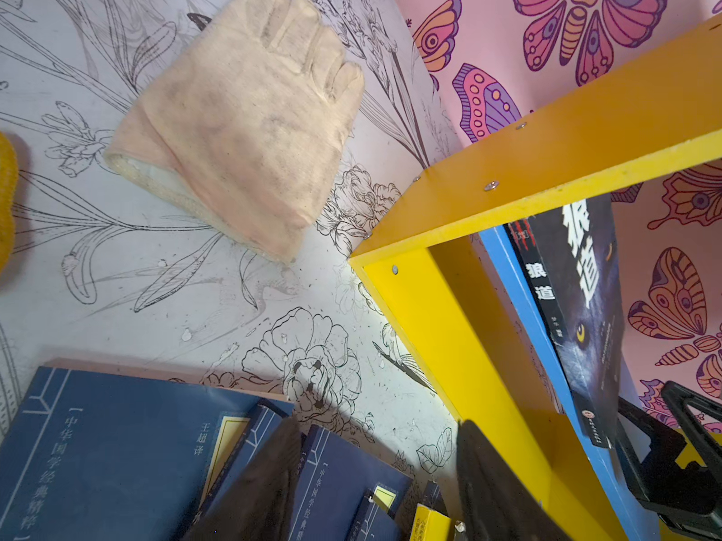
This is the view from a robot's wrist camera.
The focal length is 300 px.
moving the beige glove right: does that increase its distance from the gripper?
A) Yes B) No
B
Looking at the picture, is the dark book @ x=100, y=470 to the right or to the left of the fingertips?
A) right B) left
B
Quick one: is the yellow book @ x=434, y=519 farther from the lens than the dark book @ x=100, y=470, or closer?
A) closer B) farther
B
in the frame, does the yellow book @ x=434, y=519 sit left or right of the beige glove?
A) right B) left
A
